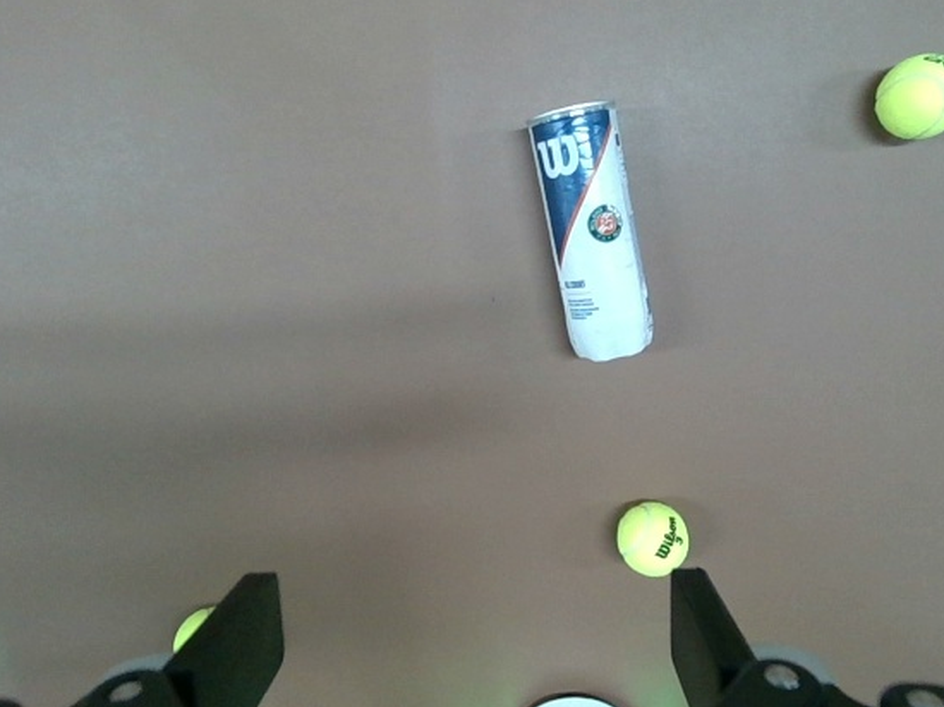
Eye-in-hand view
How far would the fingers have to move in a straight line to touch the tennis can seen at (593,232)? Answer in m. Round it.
From the end effector fingertips to the tennis can seen at (593,232) it is 0.42 m.

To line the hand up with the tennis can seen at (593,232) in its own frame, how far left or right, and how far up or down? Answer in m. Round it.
To line the gripper up with the tennis can seen at (593,232) in its own frame, it should move 0.07 m right and 0.10 m up.

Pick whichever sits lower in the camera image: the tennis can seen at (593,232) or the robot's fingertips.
The robot's fingertips are lower in the camera image.

